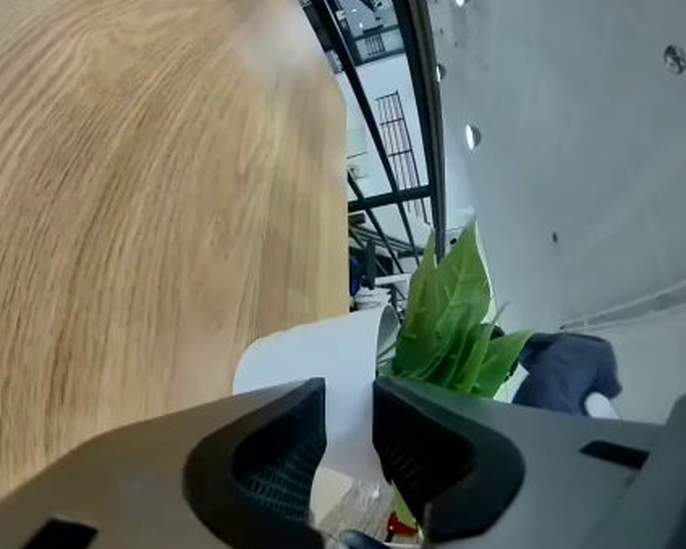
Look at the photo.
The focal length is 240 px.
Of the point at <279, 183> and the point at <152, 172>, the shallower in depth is the point at <152, 172>.
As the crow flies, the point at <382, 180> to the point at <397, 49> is 409 centimeters.
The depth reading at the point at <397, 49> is 544 centimeters.
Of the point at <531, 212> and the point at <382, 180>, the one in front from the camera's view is the point at <531, 212>.
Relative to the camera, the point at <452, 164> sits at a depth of 539 centimeters.
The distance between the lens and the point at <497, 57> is 337 centimeters.
